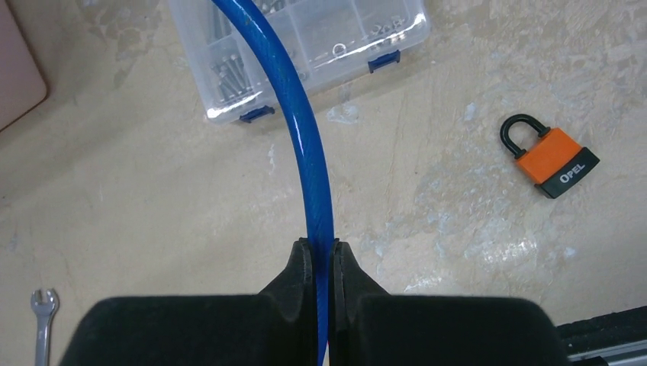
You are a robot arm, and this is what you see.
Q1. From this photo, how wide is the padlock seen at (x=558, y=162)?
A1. approximately 0.043 m

